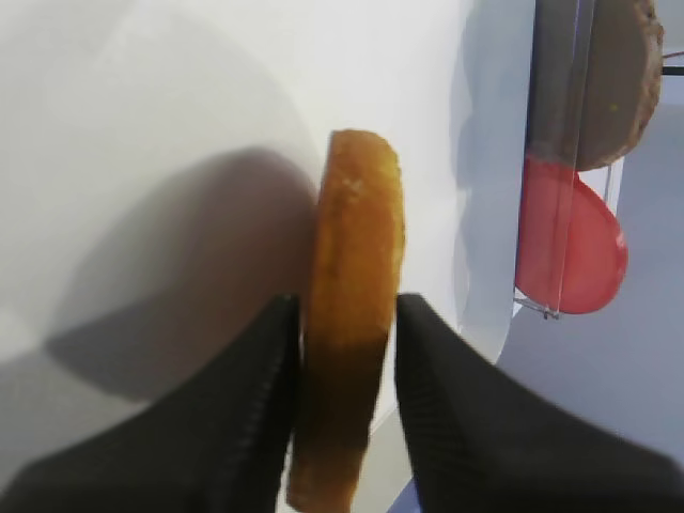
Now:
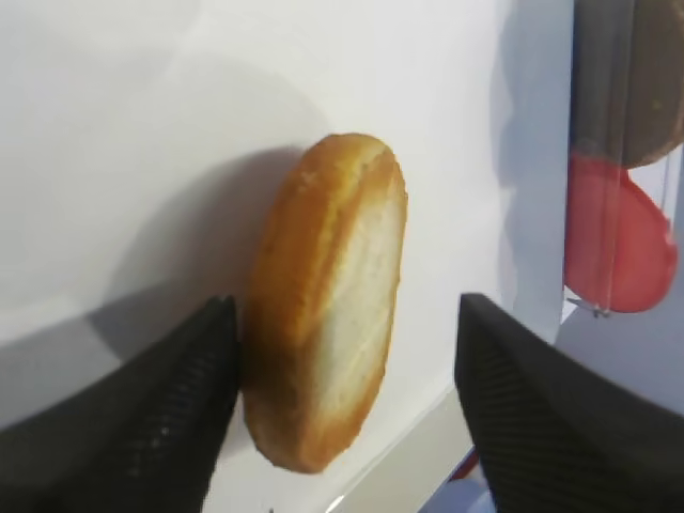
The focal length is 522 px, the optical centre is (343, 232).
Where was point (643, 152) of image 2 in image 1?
[598, 155]
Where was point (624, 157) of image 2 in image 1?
[578, 160]
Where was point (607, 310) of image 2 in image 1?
[557, 312]
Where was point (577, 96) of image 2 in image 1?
[534, 98]
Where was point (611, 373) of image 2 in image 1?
[538, 368]
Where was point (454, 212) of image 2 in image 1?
[414, 211]
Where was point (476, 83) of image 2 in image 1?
[439, 79]
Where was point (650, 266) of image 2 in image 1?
[600, 268]
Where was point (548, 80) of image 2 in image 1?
[507, 80]
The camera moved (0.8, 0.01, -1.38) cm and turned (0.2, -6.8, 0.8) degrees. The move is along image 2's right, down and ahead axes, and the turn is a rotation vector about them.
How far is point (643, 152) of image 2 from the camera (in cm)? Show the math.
Same point in image 1: (598, 155)
Lens distortion: small
With the camera's turn undone = (598, 155) rotated by (-0.2, 6.8, -0.8) degrees = (678, 147)
Parallax in x = 678 − 643 = 35 px
Pixels from centre = 678 − 343 = 335 px
Depth = (focal length × move right − pixels from centre × move ahead) ÷ parallax = (522 × 0.8 − 335 × (-1.38)) ÷ 35 = (417.6 − (-462.3)) ÷ 35 = 879.9 ÷ 35 = 25.1 cm
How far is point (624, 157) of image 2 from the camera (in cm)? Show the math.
Same point in image 1: (578, 160)
Lens distortion: small
With the camera's turn undone = (578, 160) rotated by (-0.2, 6.8, -0.8) degrees = (656, 153)
Parallax in x = 656 − 624 = 32 px
Pixels from centre = 656 − 343 = 313 px
Depth = (focal length × move right − pixels from centre × move ahead) ÷ parallax = (522 × 0.8 − 313 × (-1.38)) ÷ 32 = (417.6 − (-431.94)) ÷ 32 = 849.54 ÷ 32 = 26.5 cm
